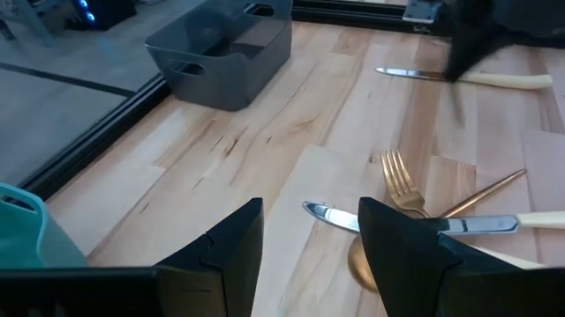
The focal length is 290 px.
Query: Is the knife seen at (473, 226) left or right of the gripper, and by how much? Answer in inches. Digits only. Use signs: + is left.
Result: -6
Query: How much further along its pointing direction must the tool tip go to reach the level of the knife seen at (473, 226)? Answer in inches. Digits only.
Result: 4
